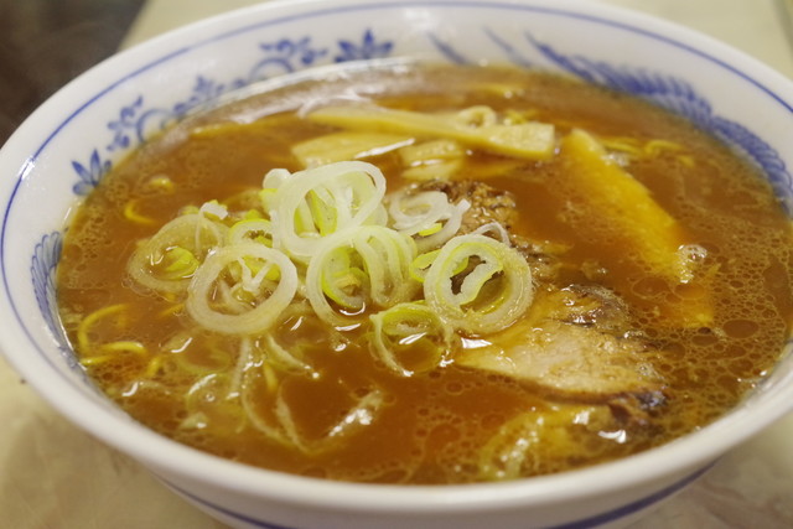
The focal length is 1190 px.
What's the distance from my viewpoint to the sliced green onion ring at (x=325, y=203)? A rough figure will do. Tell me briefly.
Close to 283 millimetres.
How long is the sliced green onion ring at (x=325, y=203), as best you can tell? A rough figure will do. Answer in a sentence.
My estimate is 29 millimetres.
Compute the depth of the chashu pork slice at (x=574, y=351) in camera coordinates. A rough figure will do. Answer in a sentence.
That's 267 millimetres.
